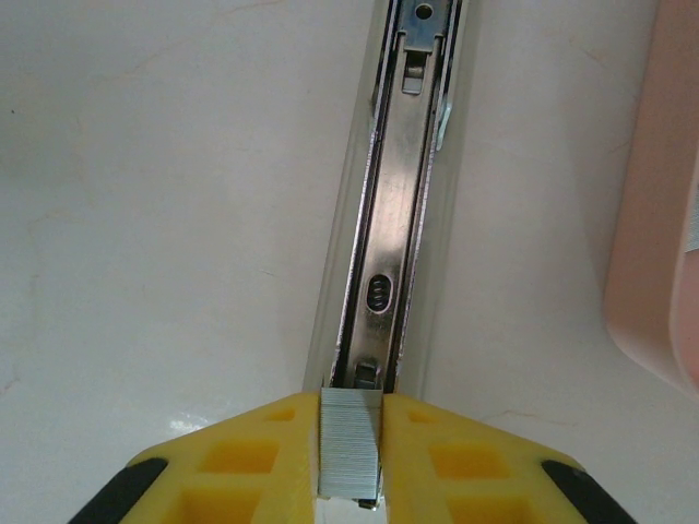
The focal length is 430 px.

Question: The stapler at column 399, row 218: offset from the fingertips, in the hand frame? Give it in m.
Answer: 0.011 meters right, then 0.035 meters up, then 0.028 meters forward

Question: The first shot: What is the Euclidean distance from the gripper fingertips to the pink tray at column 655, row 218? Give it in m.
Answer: 0.080 meters

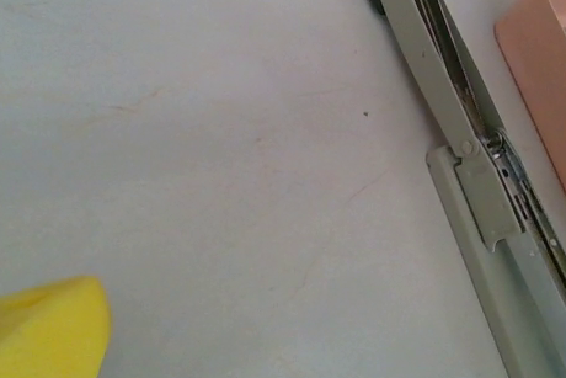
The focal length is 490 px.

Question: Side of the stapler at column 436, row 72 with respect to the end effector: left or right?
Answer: right

